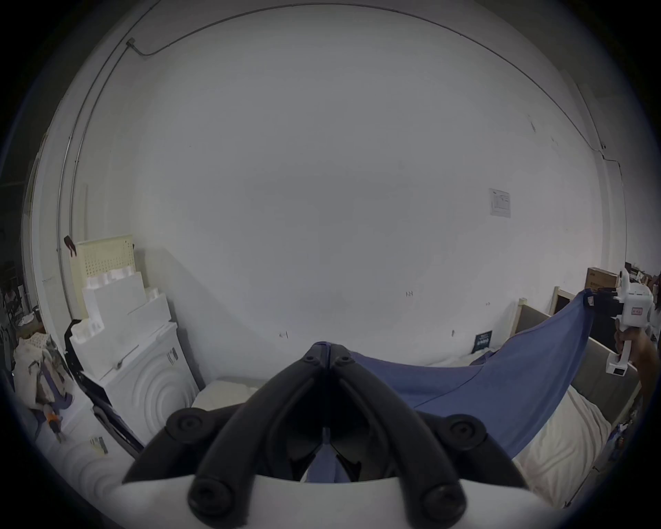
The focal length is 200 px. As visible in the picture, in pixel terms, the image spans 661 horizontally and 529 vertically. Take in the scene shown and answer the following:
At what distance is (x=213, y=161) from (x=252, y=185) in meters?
0.276

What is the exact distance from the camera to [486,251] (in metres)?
0.924

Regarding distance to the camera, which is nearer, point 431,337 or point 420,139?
point 420,139

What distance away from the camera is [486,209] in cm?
88.0

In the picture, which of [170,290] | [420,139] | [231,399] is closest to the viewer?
[231,399]

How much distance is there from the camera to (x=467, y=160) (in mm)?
825

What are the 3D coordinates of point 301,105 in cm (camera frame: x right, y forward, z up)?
(-14.5, 74.5, 78.7)

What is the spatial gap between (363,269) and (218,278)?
0.722m

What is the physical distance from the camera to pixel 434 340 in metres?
0.996

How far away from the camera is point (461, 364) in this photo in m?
0.908

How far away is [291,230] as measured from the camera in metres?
0.859

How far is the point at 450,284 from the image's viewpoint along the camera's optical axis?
3.092 feet

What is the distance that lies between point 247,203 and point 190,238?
1.219 feet

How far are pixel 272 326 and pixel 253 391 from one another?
357mm

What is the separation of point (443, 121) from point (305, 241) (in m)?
1.028

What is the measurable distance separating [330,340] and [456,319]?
2.472 feet

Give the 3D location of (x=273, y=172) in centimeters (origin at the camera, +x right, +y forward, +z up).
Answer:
(-26.1, 80.7, 42.5)

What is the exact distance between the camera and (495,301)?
0.987m

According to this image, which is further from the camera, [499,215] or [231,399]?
[499,215]

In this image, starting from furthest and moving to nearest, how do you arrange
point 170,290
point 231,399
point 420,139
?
1. point 170,290
2. point 420,139
3. point 231,399

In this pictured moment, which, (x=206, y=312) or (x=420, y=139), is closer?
(x=420, y=139)

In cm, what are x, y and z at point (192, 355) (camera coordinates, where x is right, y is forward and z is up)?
(-89.1, 96.3, -58.5)

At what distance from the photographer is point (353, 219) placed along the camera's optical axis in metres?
0.861
